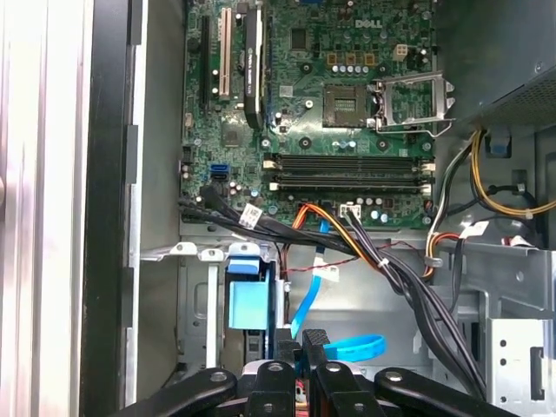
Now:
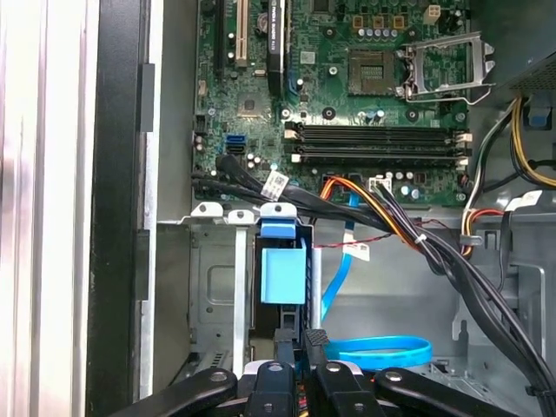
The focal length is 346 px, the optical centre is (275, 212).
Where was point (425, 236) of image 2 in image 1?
[387, 260]
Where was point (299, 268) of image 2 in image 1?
[261, 299]
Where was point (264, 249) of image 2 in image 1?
[232, 283]
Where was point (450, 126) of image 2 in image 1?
[417, 155]
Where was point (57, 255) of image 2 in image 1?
[56, 273]
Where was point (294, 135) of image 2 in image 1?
[272, 164]
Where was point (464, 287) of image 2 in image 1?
[417, 309]
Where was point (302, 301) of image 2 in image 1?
[265, 327]
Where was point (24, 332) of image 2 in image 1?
[25, 343]
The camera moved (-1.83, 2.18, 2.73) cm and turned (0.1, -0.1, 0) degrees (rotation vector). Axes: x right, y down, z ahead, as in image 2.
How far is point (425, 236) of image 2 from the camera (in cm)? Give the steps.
Same point in image 1: (387, 260)
Lens distortion: small
With the camera's turn undone = (387, 260) rotated by (-0.1, 0.1, 0) degrees = (388, 261)
Disparity in x = 388 - 425 = -37 px
Pixels from centre = 388 - 275 = 113 px
Depth = (focal length * move right - pixels from centre * move ahead) / disparity = (346 * (-1.83) - 113 * 2.73) / (-37) = (-633.18 - 308.49) / (-37) = -941.67 / (-37) = 25.5 cm
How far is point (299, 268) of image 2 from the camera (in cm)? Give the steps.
Same point in image 1: (261, 299)
Lens distortion: small
With the camera's turn undone = (261, 299) rotated by (-0.1, 0.1, 0) degrees = (262, 300)
Disparity in x = 262 - 299 = -37 px
Pixels from centre = 262 - 275 = -13 px
Depth = (focal length * move right - pixels from centre * move ahead) / disparity = (346 * (-1.83) - (-13) * 2.73) / (-37) = (-633.18 - (-35.49)) / (-37) = -597.69 / (-37) = 16.2 cm
